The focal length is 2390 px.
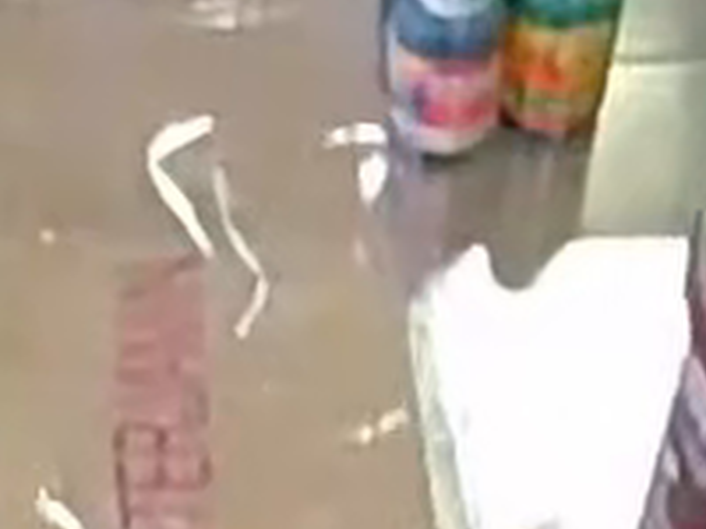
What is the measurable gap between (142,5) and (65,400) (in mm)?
127

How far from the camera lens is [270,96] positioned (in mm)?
723

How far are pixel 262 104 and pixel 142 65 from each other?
3.8 cm

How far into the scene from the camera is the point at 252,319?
0.688m

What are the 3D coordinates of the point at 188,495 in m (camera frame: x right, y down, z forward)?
(-0.046, 0.065, 0.666)

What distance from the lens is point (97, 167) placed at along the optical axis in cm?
71.0

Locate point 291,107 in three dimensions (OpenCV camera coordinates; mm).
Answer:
(-19, -47, 723)

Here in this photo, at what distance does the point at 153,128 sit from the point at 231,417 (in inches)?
3.78

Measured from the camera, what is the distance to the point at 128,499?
666 millimetres

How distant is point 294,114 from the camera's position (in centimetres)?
72.3

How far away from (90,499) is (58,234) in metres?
0.084

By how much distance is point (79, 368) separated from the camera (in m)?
0.687

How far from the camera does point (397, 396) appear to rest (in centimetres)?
68.2

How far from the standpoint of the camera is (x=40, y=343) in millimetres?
692

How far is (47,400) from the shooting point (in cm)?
68.4

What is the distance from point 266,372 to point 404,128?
0.336 feet

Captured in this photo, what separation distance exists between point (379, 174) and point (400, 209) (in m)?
0.014

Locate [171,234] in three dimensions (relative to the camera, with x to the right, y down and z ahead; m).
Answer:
(-0.053, -0.009, 0.702)
